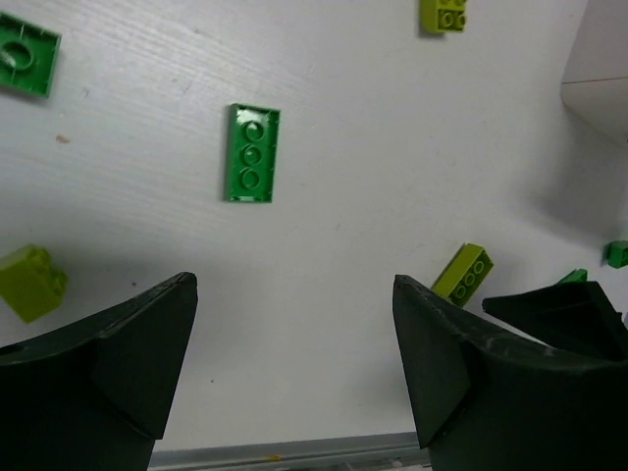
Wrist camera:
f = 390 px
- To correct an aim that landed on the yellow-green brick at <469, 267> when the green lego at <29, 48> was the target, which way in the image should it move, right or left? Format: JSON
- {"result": "left"}
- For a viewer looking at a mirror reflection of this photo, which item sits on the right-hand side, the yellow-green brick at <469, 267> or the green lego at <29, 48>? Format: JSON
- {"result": "the green lego"}
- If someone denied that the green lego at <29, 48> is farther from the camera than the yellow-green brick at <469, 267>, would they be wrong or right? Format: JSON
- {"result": "right"}
